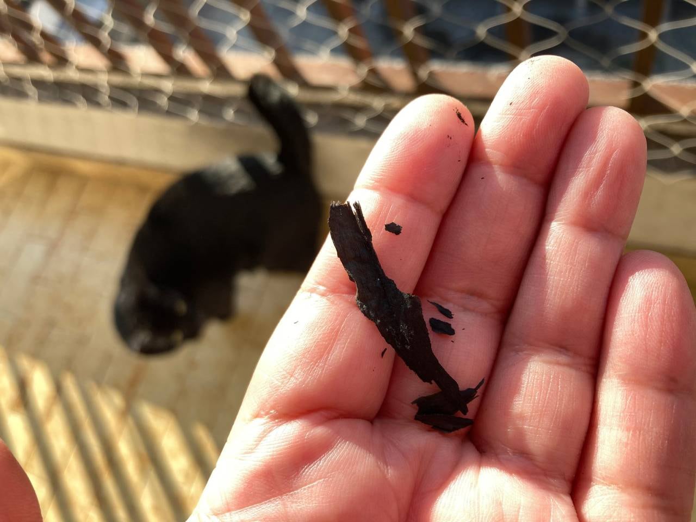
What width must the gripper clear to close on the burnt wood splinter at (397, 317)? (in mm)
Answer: I'd say 10 mm.
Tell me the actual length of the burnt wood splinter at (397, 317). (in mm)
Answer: Roughly 52 mm at its longest.
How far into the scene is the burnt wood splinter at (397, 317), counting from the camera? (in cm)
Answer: The camera is 17.7 cm from the burnt wood splinter at (397, 317).
